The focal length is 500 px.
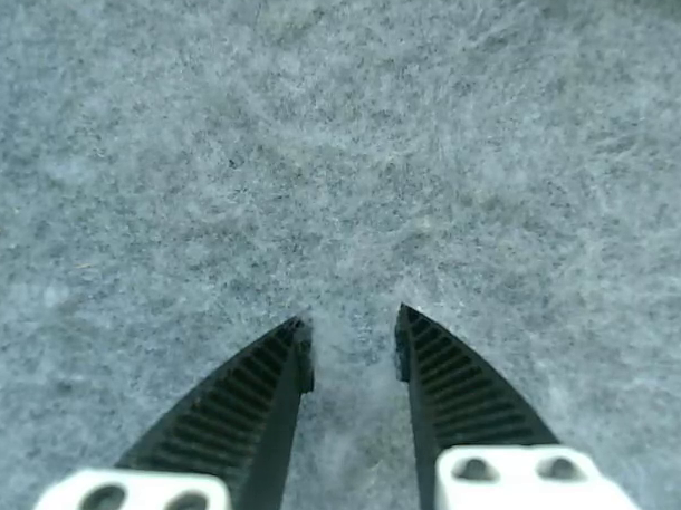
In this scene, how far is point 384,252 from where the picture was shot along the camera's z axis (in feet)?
0.427

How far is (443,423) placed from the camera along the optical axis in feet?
0.306

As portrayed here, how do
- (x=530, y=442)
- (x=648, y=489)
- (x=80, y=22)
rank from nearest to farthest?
1. (x=530, y=442)
2. (x=648, y=489)
3. (x=80, y=22)

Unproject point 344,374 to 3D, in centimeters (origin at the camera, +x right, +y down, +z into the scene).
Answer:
(0.1, 3.0, 12.8)

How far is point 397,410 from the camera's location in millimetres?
126

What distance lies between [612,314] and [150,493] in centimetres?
11.0

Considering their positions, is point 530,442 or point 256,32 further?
point 256,32

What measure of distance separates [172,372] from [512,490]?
0.088 m

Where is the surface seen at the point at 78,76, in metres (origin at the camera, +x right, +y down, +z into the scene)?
(-0.072, -0.049, 0.140)

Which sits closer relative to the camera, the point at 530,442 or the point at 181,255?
the point at 530,442

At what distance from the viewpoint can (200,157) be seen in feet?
0.444

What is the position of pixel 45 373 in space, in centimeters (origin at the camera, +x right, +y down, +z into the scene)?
(-7.7, 3.1, 13.3)

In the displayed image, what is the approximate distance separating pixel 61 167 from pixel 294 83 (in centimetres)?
6.7

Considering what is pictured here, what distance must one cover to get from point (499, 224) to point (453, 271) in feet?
0.055

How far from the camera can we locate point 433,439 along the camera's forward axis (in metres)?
0.090

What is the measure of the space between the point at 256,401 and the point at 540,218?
0.083m

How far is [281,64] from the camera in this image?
136mm

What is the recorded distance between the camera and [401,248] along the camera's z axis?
130 millimetres

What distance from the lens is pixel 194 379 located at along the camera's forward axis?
0.426 ft

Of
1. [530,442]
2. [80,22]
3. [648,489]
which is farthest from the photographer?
[80,22]

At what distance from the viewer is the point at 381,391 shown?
0.417 feet

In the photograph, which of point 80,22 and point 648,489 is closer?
point 648,489
